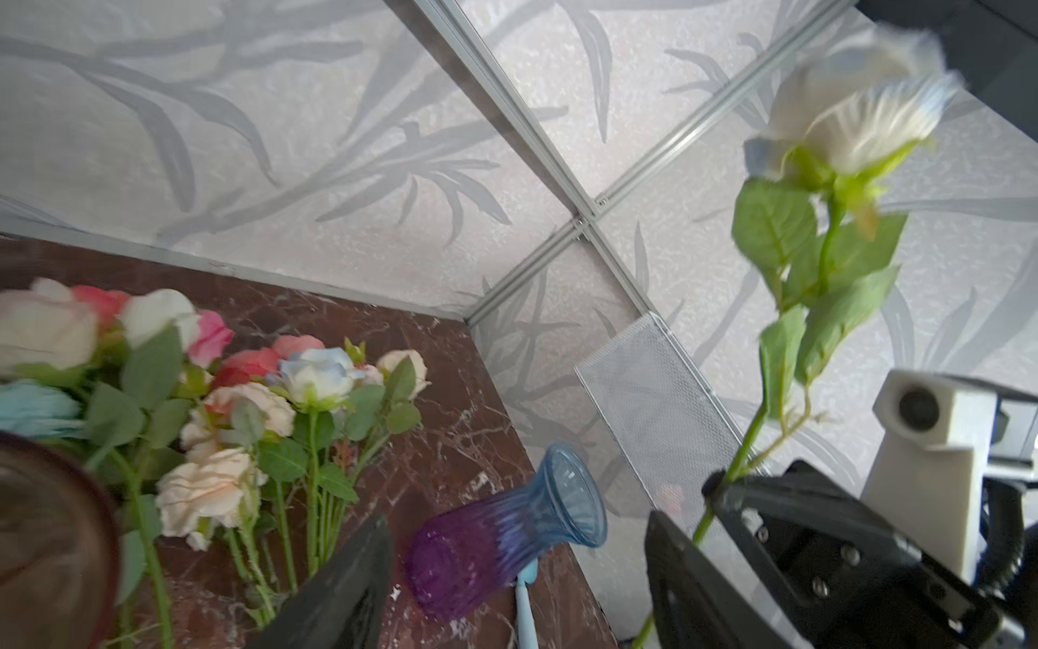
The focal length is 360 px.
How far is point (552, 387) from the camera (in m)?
0.855
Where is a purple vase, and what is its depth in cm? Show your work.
Location: (493, 553)
Edge pixels: (410, 582), (596, 486)
Span in pixels = √((596 - 410)² + (582 - 486)²) = 209 px
True span ≈ 23.3 cm
Depth = focal length · true span / span in pixels = 360 · 23.3 / 209 = 40.1 cm
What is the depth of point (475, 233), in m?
0.713
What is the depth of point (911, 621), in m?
0.166
